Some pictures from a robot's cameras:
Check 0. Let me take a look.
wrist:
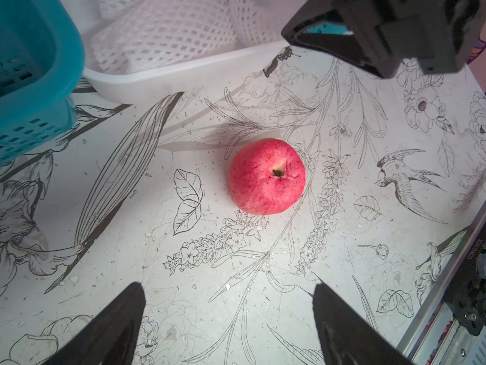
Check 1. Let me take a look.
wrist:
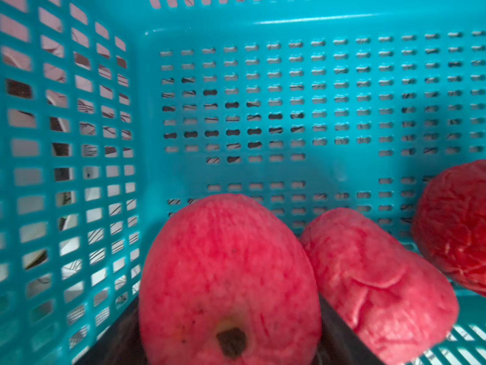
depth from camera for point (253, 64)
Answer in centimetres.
14.1 centimetres.
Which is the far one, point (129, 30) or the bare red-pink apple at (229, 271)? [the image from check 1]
Point (129, 30).
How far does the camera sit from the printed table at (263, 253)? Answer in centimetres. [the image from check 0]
24.3 centimetres.
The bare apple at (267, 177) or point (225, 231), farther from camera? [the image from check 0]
Point (225, 231).
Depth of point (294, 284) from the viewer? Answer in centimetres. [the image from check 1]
6.5 centimetres.
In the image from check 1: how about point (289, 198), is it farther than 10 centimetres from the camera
Yep.
